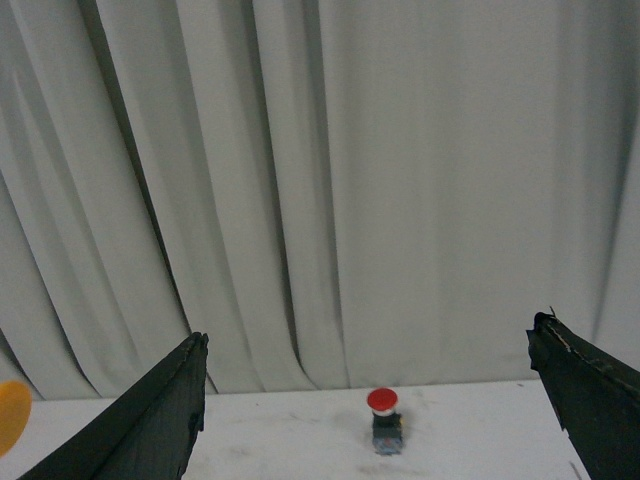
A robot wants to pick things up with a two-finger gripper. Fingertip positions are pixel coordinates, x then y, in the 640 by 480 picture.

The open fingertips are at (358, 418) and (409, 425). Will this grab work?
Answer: Yes

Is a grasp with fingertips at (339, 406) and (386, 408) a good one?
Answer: No

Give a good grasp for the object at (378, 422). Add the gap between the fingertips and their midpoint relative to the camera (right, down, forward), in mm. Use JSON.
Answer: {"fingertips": [[361, 419], [408, 414]], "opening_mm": 58, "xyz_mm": [79, 214, 492]}

